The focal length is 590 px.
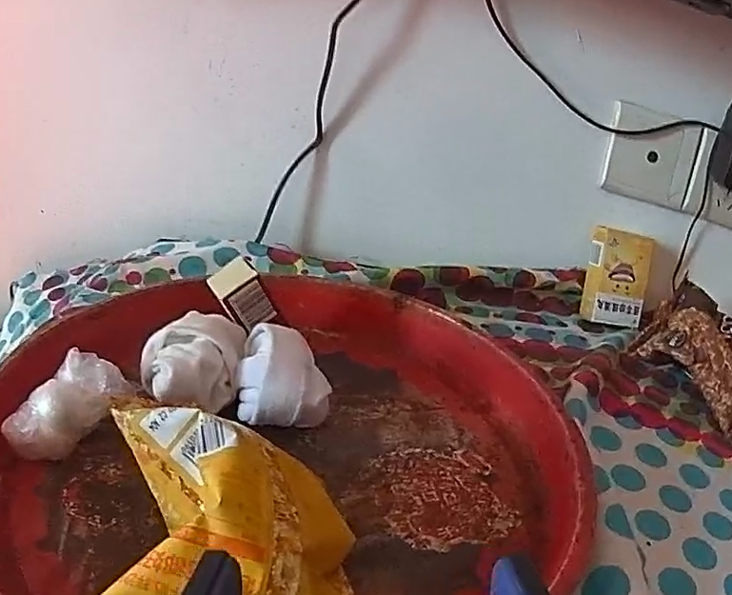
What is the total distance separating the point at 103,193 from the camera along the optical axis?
1.831 ft

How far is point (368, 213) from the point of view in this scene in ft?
1.76

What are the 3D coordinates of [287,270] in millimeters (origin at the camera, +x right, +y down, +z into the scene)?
(-67, -24, 505)

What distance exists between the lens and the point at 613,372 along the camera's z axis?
417mm

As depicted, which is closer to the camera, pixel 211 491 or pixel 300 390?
pixel 211 491

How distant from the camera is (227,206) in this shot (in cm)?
55.0

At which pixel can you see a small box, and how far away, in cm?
(242,291), 34.6 cm

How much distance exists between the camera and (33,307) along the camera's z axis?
0.52m

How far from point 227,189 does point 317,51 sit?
15.7 cm

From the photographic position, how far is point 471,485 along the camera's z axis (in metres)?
0.29

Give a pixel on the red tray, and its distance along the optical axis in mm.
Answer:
(565, 434), 286 mm

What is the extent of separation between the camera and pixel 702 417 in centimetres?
38.8

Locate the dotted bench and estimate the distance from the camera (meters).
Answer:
(689, 510), 0.295 meters

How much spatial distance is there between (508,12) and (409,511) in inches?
15.88

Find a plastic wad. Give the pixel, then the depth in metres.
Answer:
(53,406), 0.257 metres

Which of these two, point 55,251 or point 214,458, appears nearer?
point 214,458

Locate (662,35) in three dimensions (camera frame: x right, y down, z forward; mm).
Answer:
(252, -241, 429)

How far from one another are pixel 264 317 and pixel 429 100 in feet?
0.83

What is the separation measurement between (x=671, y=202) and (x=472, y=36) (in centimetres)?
22.9

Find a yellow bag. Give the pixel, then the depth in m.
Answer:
(242, 510), 0.176 m

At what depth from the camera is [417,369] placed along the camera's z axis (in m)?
0.39

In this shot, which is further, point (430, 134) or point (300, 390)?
point (430, 134)
